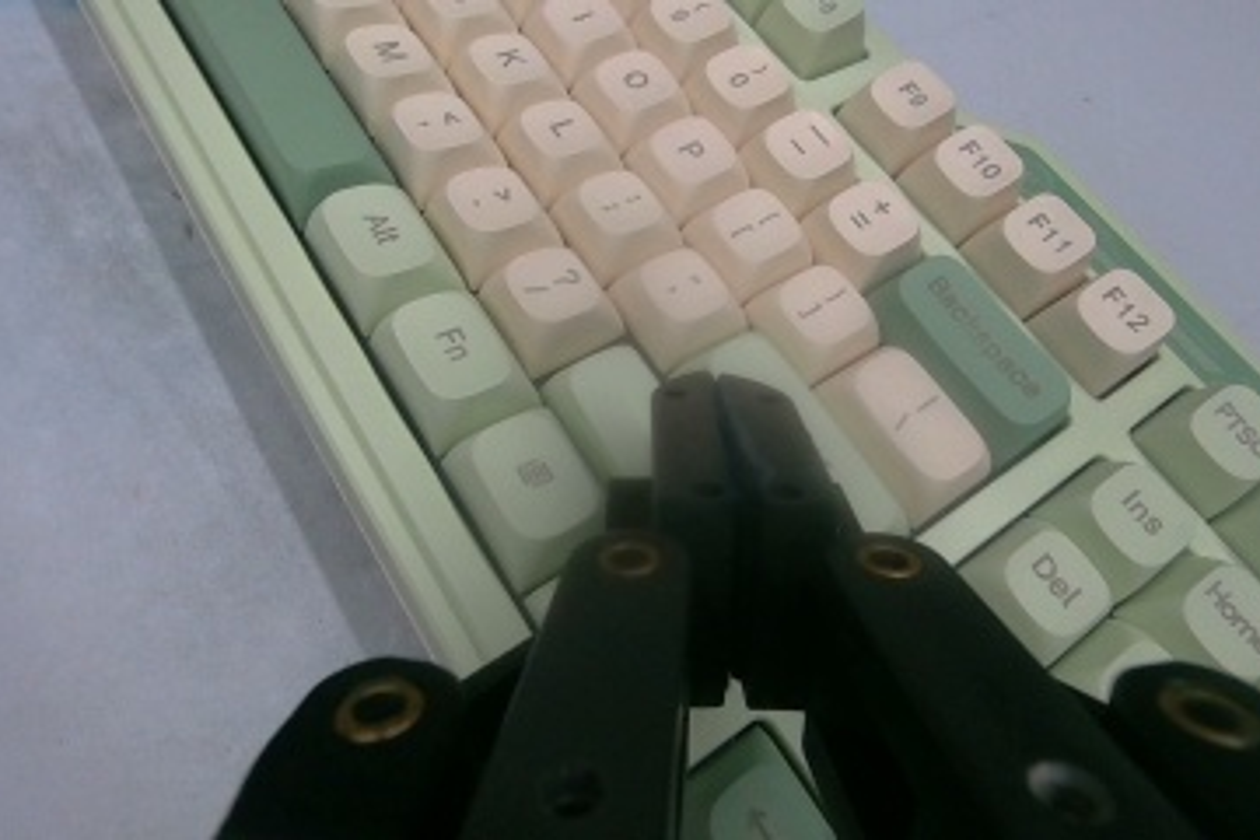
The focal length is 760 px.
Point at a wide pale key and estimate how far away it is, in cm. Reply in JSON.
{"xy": [901, 411], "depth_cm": 11.9}
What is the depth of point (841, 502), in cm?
8.1
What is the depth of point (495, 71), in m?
0.136
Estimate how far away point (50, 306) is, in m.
0.130
